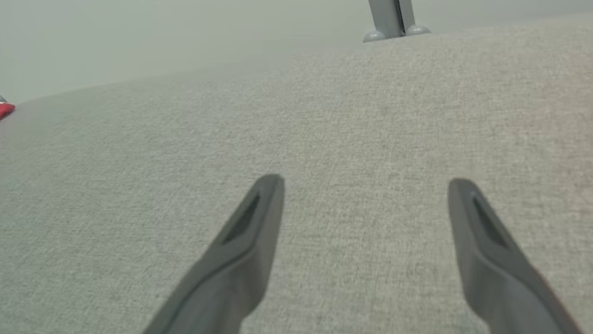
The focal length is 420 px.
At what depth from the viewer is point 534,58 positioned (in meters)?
0.238

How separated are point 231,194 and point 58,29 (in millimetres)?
861

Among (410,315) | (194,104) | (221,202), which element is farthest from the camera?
(194,104)

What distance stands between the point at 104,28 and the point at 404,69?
75.6cm

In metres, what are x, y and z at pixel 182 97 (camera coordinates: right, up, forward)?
(-0.096, 0.060, 0.380)

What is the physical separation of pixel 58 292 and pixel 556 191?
23.3 centimetres

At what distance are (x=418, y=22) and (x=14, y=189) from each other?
1.767 feet

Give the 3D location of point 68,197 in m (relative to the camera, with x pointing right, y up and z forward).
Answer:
(-0.143, -0.019, 0.292)

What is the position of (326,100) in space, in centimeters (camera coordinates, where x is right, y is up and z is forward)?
(2.0, 4.4, 27.9)

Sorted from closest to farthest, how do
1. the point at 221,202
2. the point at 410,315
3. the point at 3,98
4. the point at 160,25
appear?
the point at 410,315 < the point at 221,202 < the point at 160,25 < the point at 3,98

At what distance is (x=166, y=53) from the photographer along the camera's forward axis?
85.2cm

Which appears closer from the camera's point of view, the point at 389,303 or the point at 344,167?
the point at 389,303

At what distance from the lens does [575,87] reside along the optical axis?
0.199m

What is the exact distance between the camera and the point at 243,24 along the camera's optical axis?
2.432ft

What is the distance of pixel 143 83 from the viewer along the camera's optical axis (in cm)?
46.0

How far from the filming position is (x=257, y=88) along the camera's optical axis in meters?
0.336

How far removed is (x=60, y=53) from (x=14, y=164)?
682 millimetres

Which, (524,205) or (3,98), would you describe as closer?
(524,205)

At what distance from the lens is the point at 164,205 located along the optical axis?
9.61 inches

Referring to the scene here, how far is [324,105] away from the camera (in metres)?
0.273

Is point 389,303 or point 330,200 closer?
point 389,303

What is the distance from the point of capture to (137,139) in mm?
328

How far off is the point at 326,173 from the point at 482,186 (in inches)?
3.08
